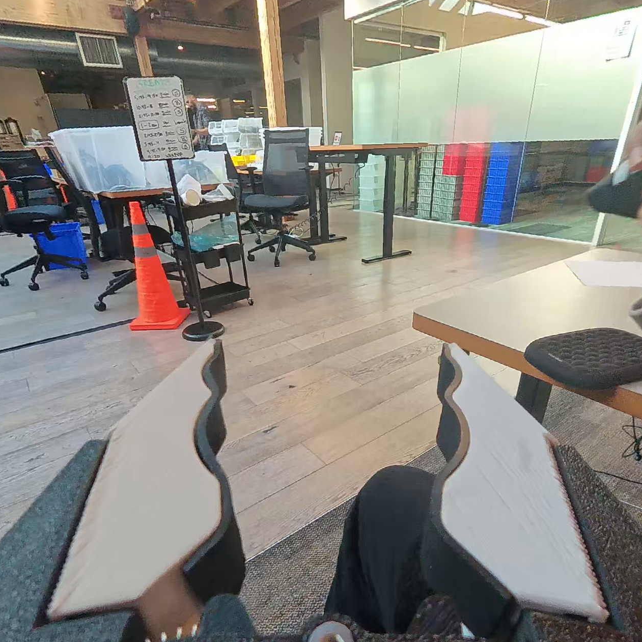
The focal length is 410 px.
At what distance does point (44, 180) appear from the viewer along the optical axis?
158.56 inches

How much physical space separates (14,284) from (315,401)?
3.304 meters

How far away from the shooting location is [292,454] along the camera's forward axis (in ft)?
4.623

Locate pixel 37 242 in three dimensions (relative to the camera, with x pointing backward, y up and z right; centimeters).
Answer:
(-379.6, 60.7, -241.6)

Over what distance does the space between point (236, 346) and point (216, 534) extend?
2.293 meters

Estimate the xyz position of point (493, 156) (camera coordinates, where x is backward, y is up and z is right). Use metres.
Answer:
(-5.298, 1.909, 2.111)

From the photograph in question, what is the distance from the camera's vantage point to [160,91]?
81.50 inches

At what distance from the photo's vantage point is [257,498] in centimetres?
122.1

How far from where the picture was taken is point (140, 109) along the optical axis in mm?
2071

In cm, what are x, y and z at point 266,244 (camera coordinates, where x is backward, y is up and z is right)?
(-416.7, 66.8, -51.4)

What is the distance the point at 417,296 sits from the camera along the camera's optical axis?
2.975m

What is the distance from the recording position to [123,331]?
259.3 centimetres

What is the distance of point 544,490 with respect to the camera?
0.238 feet

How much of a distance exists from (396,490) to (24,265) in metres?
4.293

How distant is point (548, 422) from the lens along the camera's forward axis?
1.508 metres

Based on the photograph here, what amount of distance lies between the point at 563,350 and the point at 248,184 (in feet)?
15.201
